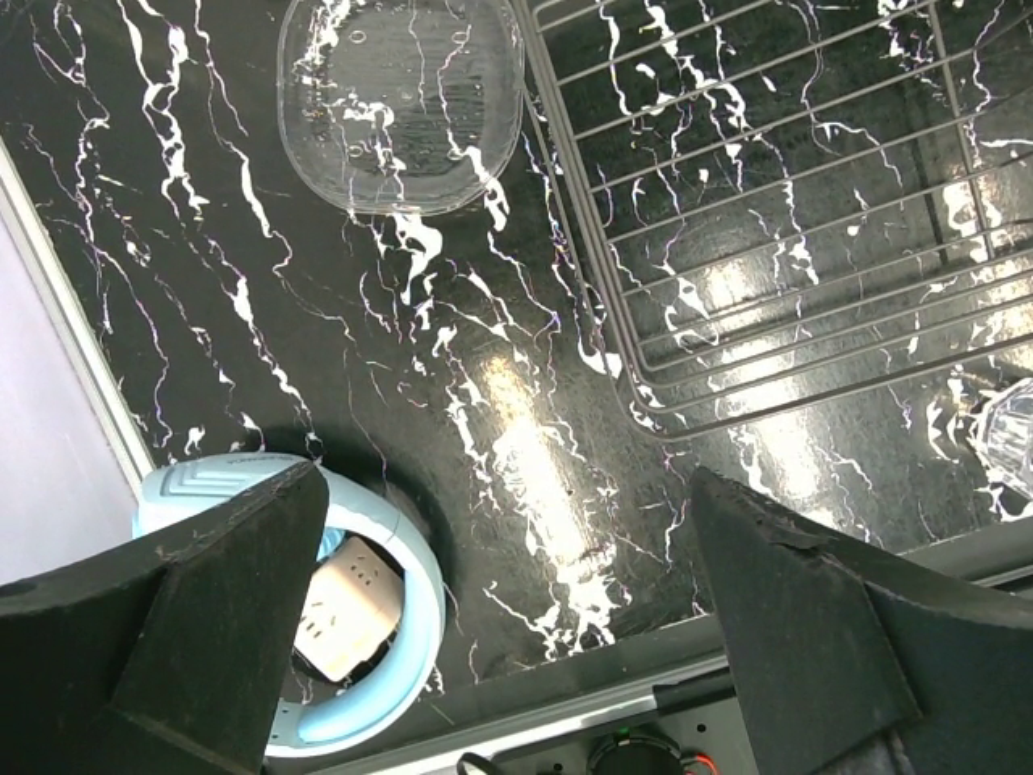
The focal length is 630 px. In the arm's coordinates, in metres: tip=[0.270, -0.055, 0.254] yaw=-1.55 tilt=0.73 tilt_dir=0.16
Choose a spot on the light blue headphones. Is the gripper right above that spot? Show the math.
Light blue headphones: at (188, 488)
Spot straight below the gripper: (564, 370)
Error right in the image: about -0.201 m
Error up in the image: about -0.062 m
Image right, in the arm's axes = (cos(yaw), sin(yaw)) = (cos(-1.55), sin(-1.55)) = (0.021, -1.000)
Image up, in the arm's axes = (-sin(yaw), cos(yaw)) = (1.000, 0.021)
Move = error right * image right + error up * image up = -0.201 * (0.021, -1.000) + (-0.062) * (1.000, 0.021) = (-0.066, 0.200) m
Target = tip + move = (0.270, -0.055) + (-0.066, 0.200) = (0.204, 0.145) m
Distance to move = sqrt((-0.066)^2 + 0.200^2) = 0.211 m
Lined up (within 0.02 m)? 0.211 >= 0.02, so no
